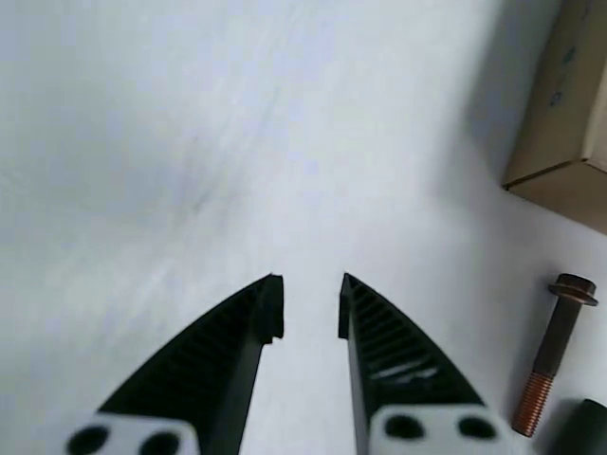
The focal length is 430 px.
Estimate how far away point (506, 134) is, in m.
0.222
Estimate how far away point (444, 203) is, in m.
0.212
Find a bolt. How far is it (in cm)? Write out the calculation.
Position in the image: (555, 352)
Edges: (537, 425), (577, 277)
Size in the image = √((577 − 537)² + (425 − 277)²) = 153 px
Real size ≈ 7.1 cm
Depth = focal length × real size / size in the image = 430 × 7.1 / 153 = 20.0 cm
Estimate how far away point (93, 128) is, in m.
0.200
